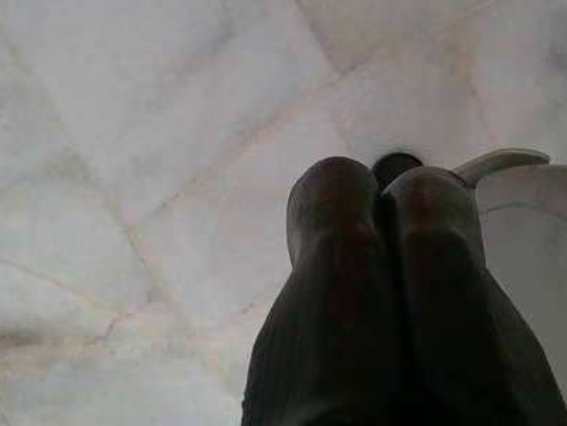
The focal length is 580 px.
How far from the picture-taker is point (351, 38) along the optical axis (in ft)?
1.941

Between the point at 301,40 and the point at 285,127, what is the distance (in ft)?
0.307

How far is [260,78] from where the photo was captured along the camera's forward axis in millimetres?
608

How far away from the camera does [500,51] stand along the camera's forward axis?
1.903 feet

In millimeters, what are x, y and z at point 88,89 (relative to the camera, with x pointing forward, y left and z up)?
(630, 209, 133)

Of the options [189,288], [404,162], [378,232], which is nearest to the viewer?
[378,232]

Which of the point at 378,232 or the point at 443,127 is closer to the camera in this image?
the point at 378,232

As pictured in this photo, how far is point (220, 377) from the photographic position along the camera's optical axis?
666mm

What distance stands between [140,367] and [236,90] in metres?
0.328

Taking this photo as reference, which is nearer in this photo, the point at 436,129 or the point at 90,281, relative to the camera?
the point at 436,129

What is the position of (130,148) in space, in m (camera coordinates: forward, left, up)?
(0.635, 0.164, 0.070)

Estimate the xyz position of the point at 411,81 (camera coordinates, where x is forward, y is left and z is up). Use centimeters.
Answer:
(59.2, -13.5, 14.0)

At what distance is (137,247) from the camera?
2.139 feet

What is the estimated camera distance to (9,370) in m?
0.690

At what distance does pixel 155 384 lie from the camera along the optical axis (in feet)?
2.214

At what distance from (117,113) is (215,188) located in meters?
0.132

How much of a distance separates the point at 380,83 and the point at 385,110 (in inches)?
1.14

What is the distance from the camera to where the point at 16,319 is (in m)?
0.680

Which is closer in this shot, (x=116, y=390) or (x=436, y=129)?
(x=436, y=129)

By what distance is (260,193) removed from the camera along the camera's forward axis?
2.056ft

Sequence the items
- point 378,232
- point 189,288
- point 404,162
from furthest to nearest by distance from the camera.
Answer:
point 189,288 > point 404,162 > point 378,232

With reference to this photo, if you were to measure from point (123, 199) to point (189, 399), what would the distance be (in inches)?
9.35

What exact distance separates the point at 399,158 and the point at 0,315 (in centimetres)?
47.8
